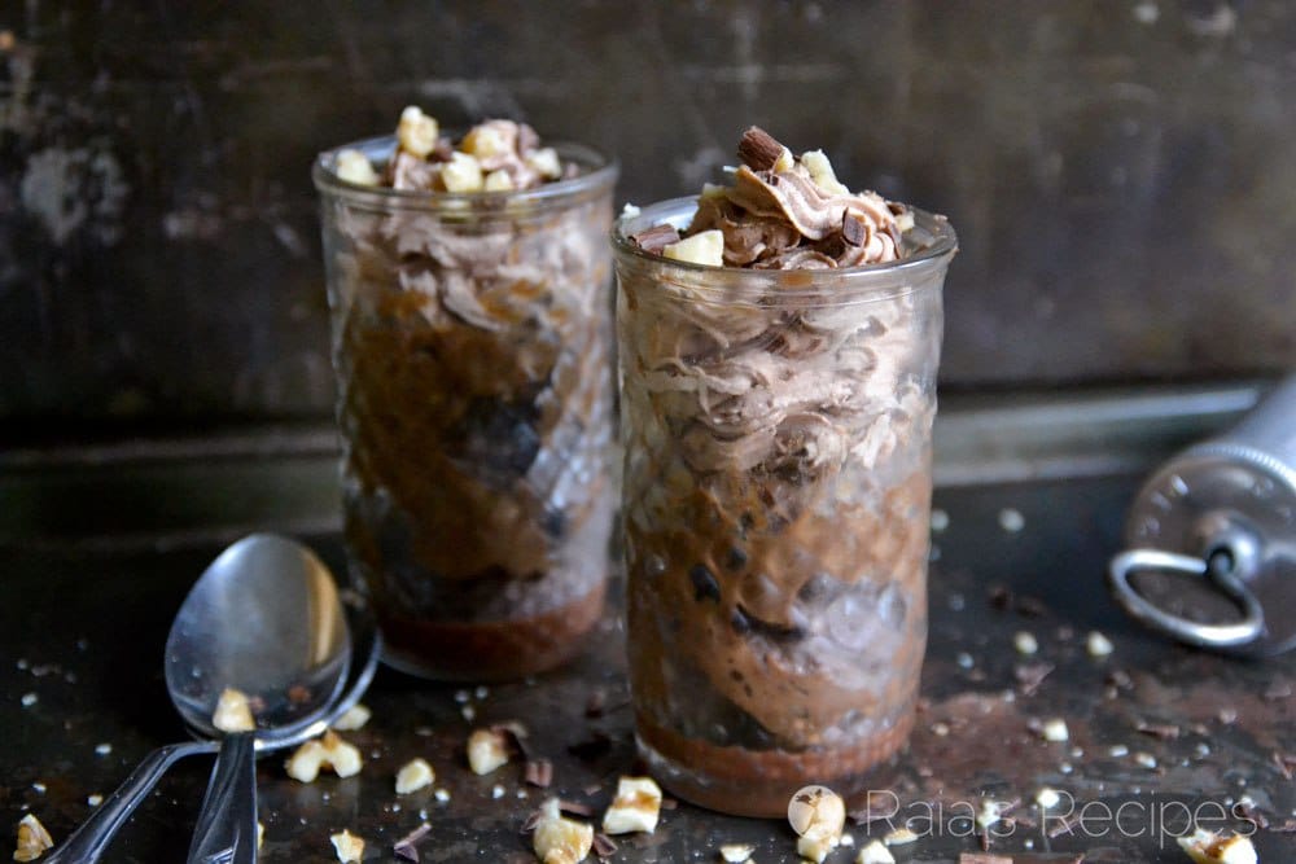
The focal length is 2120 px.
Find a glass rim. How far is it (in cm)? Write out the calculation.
Location: (753, 276)
Edges: (613, 242), (948, 258)
Apparent size = √((948 − 613)² + (258 − 242)²) = 335 px
Actual size ≈ 6.9 cm
Distance = focal length × actual size / apparent size = 2120 × 6.9 / 335 = 43.7 cm
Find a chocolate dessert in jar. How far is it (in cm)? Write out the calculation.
Location: (779, 476)
Edges: (769, 812), (784, 149)
Apparent size = √((784 − 769)² + (812 − 149)²) = 663 px
Actual size ≈ 13.8 cm
Distance = focal length × actual size / apparent size = 2120 × 13.8 / 663 = 44.1 cm
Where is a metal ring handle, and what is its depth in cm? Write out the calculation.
Location: (1176, 621)
Edges: (1110, 568), (1261, 632)
Apparent size = √((1261 − 1110)² + (632 − 568)²) = 164 px
Actual size ≈ 4.0 cm
Distance = focal length × actual size / apparent size = 2120 × 4.0 / 164 = 51.7 cm
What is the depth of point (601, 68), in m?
0.583
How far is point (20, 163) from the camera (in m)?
0.570
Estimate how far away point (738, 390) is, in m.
0.424
